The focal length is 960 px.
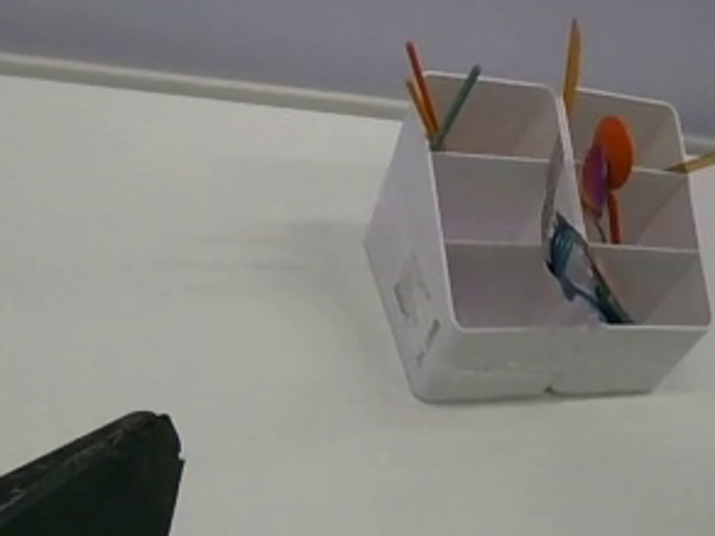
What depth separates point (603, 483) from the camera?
22.03 inches

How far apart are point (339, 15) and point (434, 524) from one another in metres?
0.40

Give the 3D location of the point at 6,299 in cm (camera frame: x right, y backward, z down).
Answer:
(-18.5, -54.0, 1.8)

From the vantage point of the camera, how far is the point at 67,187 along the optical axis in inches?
24.07

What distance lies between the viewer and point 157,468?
5.77 inches

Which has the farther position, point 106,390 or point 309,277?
point 309,277

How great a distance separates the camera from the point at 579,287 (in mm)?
526

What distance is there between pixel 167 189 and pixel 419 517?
26.8 cm

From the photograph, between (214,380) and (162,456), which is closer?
(162,456)

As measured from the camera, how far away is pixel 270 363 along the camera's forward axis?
55.7 cm

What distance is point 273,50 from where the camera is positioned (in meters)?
0.75

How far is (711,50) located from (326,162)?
377 mm

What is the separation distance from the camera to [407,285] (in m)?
0.57

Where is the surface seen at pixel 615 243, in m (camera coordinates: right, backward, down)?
(0.163, -0.590, -0.016)

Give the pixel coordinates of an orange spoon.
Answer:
(618, 167)

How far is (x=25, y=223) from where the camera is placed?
581mm

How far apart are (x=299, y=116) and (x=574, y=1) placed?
24.1cm

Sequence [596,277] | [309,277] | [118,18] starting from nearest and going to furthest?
[596,277] → [309,277] → [118,18]
